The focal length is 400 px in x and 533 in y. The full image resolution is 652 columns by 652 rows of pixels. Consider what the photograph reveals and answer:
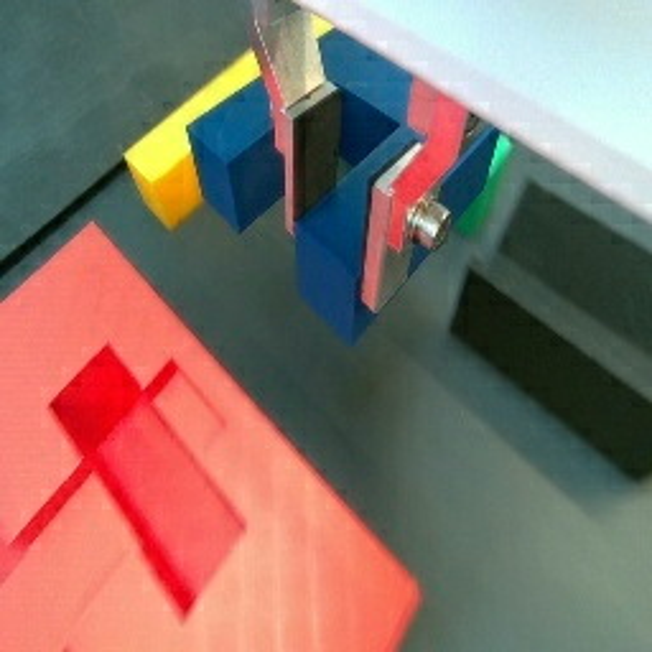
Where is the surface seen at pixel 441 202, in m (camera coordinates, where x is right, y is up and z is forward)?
(0.056, 0.043, 0.179)

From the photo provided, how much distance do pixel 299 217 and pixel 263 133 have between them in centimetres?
4.8

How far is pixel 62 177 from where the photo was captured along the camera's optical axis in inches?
12.14

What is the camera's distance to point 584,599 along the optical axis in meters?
0.190

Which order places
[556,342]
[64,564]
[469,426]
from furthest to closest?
[469,426], [556,342], [64,564]

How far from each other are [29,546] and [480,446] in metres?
0.225

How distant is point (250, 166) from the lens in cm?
19.2

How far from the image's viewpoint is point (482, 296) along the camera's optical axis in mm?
219

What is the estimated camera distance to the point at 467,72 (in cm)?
6.7

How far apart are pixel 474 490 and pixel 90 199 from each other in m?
0.327

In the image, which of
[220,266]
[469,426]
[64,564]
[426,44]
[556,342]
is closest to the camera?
[426,44]

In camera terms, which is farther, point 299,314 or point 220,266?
point 220,266

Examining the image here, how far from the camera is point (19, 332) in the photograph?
206mm

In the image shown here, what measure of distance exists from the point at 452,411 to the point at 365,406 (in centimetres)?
5.1

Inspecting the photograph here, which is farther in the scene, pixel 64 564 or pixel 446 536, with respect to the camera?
pixel 446 536

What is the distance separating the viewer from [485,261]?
0.272 meters

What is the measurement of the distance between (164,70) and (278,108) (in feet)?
0.854

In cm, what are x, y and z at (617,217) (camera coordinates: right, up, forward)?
(21.7, 6.0, 28.6)

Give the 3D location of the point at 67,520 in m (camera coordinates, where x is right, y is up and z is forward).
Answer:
(-0.111, -0.064, 0.175)

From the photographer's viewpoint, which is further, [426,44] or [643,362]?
[643,362]

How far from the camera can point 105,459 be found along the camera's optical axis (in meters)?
0.221

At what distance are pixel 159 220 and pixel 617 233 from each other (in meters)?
0.311

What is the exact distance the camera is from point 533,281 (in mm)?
260
